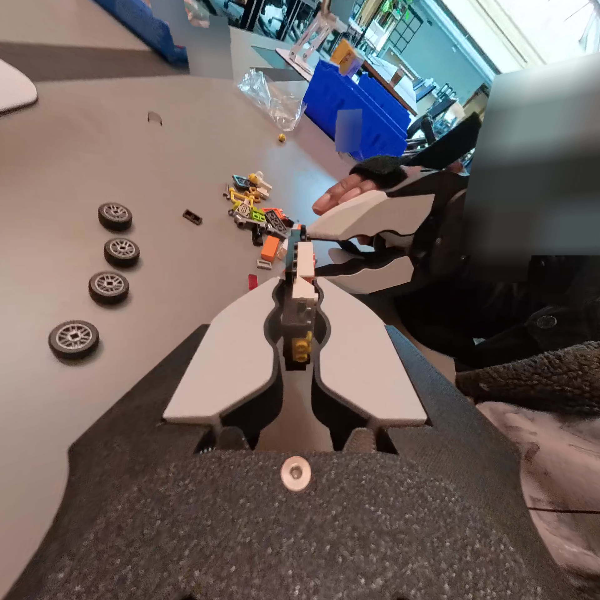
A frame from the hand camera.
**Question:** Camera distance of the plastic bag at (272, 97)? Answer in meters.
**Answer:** Its depth is about 0.479 m.

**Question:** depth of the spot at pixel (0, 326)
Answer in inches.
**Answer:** The depth is 5.1 in.

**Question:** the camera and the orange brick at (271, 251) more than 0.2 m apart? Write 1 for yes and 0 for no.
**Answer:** 1

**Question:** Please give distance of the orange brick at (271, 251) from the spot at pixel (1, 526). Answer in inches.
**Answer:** approx 9.3 in

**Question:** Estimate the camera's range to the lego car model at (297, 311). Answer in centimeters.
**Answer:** The camera is 11.1 cm from the lego car model at (297, 311).

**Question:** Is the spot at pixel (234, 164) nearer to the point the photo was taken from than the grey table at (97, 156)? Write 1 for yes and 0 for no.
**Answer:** 0

